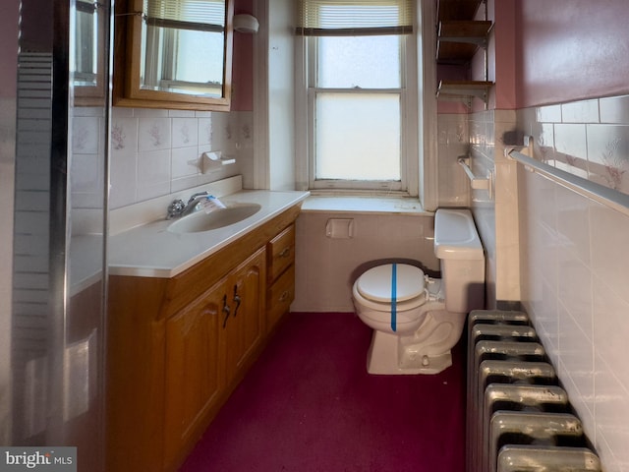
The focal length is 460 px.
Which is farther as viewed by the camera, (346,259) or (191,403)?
(346,259)

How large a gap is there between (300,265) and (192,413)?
151cm

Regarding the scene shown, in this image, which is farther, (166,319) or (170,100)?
(170,100)

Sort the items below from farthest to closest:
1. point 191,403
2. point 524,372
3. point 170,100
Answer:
point 170,100, point 191,403, point 524,372

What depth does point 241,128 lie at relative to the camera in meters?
2.86

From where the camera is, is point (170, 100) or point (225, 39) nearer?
point (170, 100)

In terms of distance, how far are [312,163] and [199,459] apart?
2159 millimetres

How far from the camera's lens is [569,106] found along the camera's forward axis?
3.51 ft

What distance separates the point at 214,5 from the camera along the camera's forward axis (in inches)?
80.8

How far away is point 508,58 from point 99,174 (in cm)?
145

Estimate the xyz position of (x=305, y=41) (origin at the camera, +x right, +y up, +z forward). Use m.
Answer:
(-0.07, 1.36, 3.19)

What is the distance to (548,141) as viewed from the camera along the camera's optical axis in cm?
125

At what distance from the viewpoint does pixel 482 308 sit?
2.03 metres

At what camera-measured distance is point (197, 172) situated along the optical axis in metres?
2.37

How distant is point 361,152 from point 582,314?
2.40 metres

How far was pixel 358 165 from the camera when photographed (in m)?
3.26

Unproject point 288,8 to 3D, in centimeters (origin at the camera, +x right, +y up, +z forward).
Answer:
(-17, 153, 305)

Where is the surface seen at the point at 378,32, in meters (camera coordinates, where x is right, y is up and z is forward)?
(0.44, 1.38, 3.10)

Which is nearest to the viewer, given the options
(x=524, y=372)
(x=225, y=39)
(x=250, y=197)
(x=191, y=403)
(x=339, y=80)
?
(x=524, y=372)

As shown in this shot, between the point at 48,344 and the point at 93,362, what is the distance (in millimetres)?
179

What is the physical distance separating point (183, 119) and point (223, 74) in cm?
29

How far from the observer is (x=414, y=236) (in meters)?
2.84

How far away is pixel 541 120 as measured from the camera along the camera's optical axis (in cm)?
133
